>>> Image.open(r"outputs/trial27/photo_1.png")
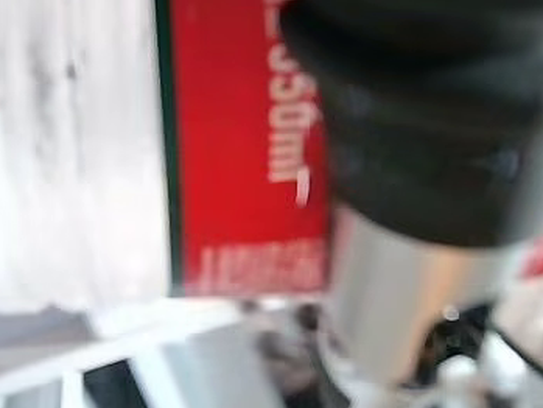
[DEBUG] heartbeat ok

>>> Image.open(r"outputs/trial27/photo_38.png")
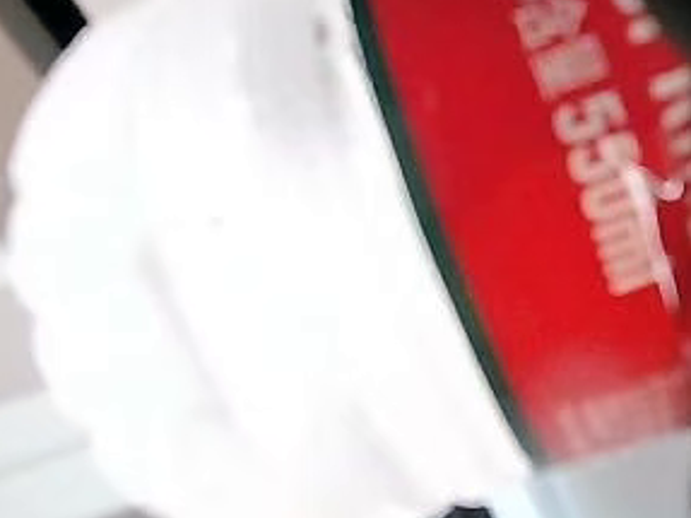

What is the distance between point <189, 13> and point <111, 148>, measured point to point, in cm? 1.9
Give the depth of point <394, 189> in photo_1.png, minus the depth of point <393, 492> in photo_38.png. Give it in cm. -3.1
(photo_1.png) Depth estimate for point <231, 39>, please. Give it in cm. 6.3
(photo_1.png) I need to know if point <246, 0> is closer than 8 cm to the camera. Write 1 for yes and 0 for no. 1
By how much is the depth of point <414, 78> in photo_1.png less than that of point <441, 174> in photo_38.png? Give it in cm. 2.4
